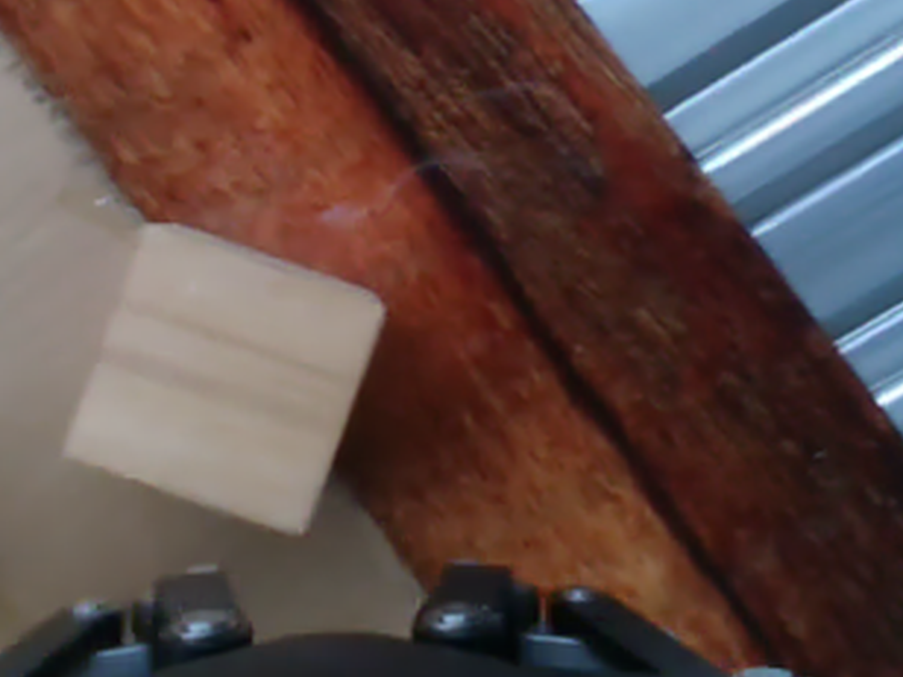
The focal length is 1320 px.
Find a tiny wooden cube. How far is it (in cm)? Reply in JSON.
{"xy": [238, 335], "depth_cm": 31.4}
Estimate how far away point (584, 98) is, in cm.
36.5
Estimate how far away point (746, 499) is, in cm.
37.0
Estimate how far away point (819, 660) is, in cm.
37.2
